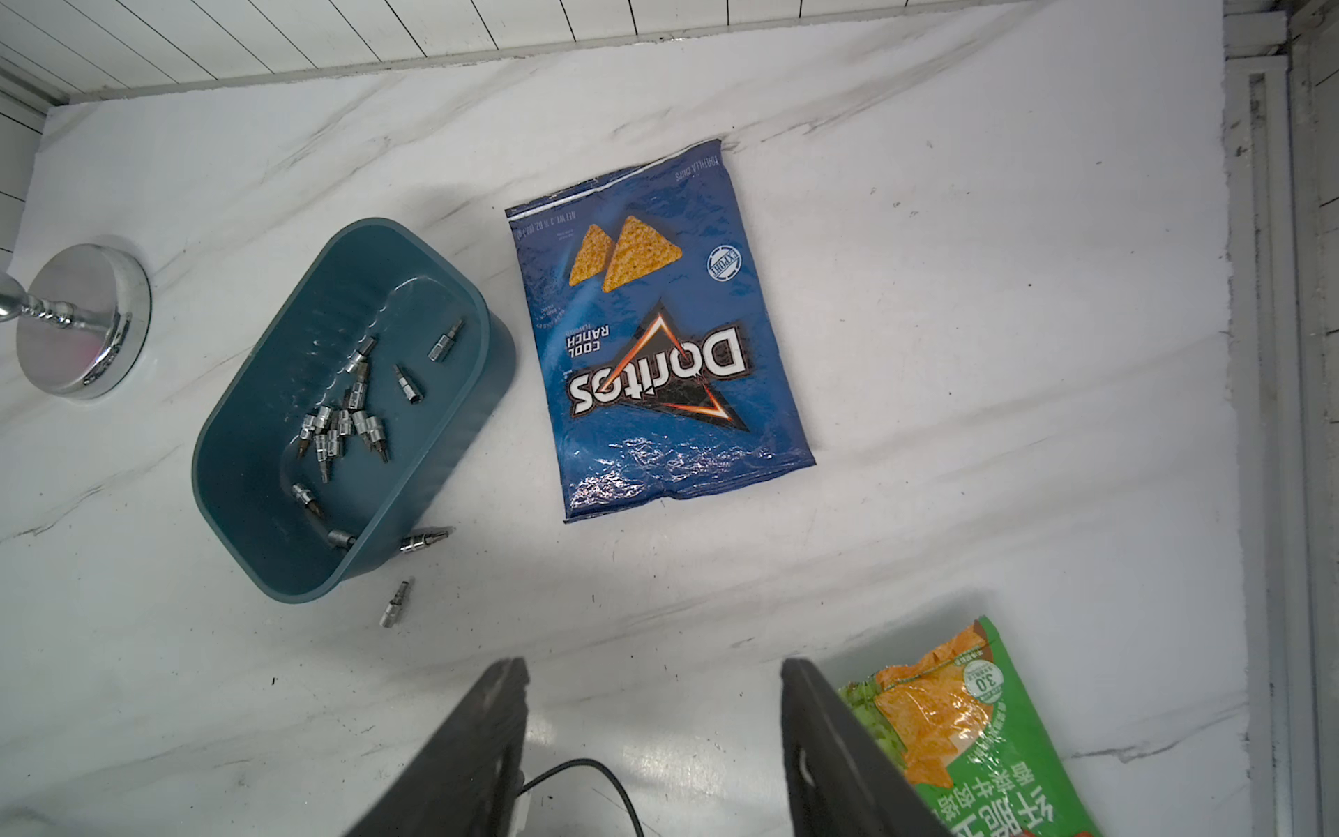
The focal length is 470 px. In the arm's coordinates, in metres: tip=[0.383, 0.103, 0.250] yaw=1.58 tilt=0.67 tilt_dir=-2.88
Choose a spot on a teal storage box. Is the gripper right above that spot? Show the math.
Teal storage box: pixel (239, 464)
Where the gripper would land: (722, 564)
Gap right in the image ≈ -0.374 m
Gap up in the image ≈ 0.063 m
Image right, in the arm's axes = (cos(yaw), sin(yaw)) = (cos(1.58), sin(1.58)) = (-0.009, 1.000)
Image up, in the arm's axes = (-sin(yaw), cos(yaw)) = (-1.000, -0.009)
Move = gap right × image right + gap up × image up = -0.374 × (-0.009, 1.000) + 0.063 × (-1.000, -0.009) = (-0.060, -0.375) m
New position = tip + move = (0.383, 0.103) + (-0.060, -0.375) = (0.323, -0.272) m
Distance to move = √((-0.060)² + (-0.375)²) = 0.380 m
Lined up (within 0.02 m)? 0.380 ≥ 0.02, so no
